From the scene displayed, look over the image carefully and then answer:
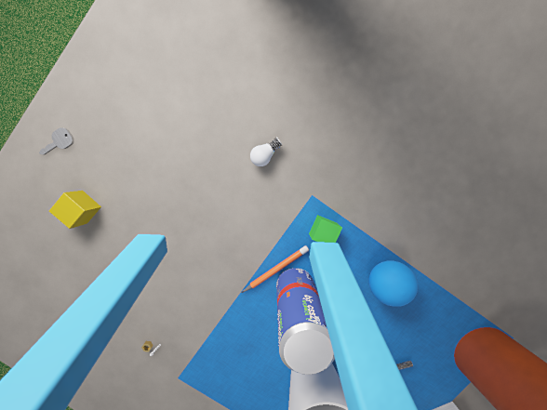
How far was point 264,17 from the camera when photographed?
1.017 feet

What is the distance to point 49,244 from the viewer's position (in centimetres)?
34.9

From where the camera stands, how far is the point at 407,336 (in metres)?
0.371

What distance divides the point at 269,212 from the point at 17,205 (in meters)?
0.348

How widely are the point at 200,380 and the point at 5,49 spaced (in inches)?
56.76

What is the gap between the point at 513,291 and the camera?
363 mm

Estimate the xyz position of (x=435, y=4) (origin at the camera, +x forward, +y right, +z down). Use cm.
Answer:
(31.0, 19.1, -23.6)

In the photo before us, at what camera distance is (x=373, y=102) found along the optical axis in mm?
325

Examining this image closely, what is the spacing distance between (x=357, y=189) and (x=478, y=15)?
24.4cm

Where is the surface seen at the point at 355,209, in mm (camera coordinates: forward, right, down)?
(345, 111, 7)

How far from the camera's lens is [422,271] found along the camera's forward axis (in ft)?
1.175

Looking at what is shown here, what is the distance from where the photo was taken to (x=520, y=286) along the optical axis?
36.2 centimetres

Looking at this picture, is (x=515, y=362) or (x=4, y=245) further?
(x=4, y=245)

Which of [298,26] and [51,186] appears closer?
[298,26]

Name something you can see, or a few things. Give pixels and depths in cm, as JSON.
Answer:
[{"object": "pen", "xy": [277, 268], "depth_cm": 34.6}, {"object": "block", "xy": [325, 230], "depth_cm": 31.8}, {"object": "cup", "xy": [313, 395], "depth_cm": 28.4}, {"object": "can", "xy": [301, 324], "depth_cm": 22.6}, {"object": "ball", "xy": [393, 284], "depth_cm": 30.4}, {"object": "bulb", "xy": [264, 152], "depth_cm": 30.9}]

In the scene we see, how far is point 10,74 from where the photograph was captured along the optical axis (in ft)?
3.311

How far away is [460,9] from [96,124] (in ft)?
1.538
